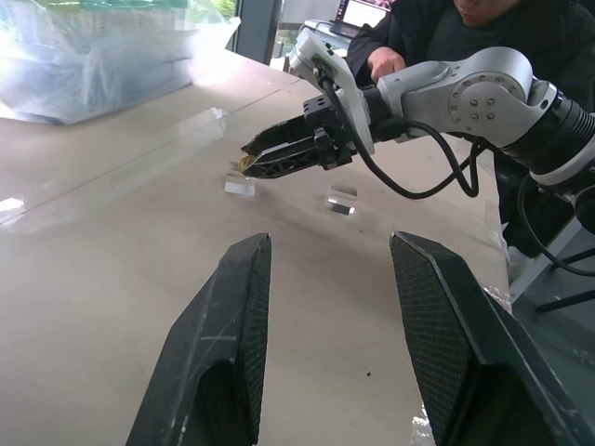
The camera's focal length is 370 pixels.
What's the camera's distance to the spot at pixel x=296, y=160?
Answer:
I'd say 28.8 cm.
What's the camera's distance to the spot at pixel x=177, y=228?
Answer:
I'd say 28.0 cm.
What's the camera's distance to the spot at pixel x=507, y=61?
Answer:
I'd say 24.6 cm.
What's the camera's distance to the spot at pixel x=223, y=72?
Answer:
I'd say 57.5 cm.
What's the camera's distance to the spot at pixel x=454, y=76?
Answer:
I'd say 26.0 cm.
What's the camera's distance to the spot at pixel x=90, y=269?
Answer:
I'd say 23.1 cm.
